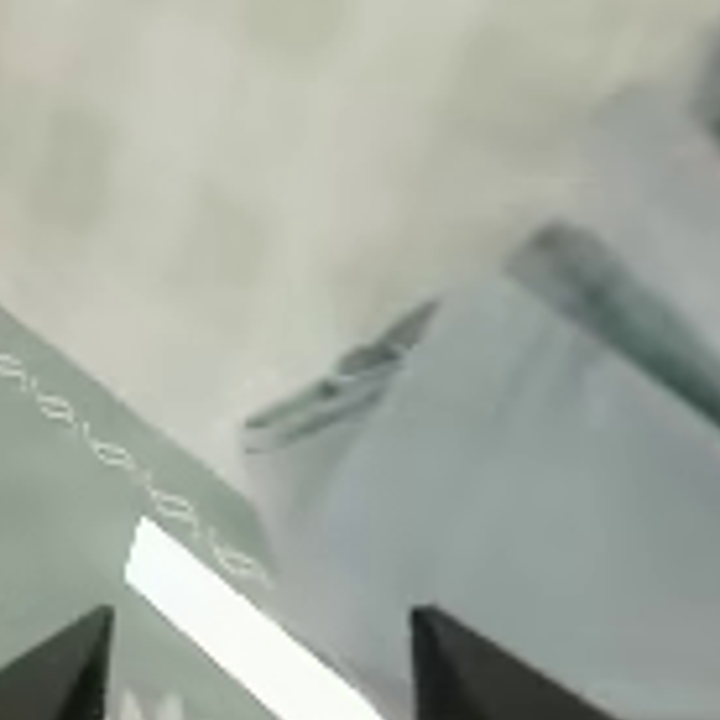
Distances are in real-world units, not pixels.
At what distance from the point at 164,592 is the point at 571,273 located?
7.13 inches

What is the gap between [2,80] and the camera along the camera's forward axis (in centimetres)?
42.4

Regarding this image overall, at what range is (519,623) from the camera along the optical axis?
0.29 meters

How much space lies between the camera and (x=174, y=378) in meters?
0.37

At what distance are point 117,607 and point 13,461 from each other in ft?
0.25

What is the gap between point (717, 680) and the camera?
0.833 ft

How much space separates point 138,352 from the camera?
0.38m

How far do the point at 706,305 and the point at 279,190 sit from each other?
0.13 m

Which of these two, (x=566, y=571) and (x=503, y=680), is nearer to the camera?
(x=503, y=680)

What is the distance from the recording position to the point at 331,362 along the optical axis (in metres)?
0.33

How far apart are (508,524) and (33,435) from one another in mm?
208

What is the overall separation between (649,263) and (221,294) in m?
0.14

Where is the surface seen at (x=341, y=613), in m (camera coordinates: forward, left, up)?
(0.328, 0.005, -0.070)

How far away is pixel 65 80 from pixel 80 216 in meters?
0.05

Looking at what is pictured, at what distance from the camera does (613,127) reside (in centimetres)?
26.7

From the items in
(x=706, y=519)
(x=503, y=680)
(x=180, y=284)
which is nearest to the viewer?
(x=503, y=680)

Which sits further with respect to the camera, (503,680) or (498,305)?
(498,305)

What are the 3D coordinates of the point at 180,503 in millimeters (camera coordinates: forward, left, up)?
(374, 57, -45)

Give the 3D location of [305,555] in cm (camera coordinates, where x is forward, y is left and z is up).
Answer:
(33.7, 1.5, -5.6)

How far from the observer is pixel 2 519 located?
0.45 m

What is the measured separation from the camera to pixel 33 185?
16.37 inches

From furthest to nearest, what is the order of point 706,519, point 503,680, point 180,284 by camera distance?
point 180,284, point 706,519, point 503,680

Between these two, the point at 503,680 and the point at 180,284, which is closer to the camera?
the point at 503,680
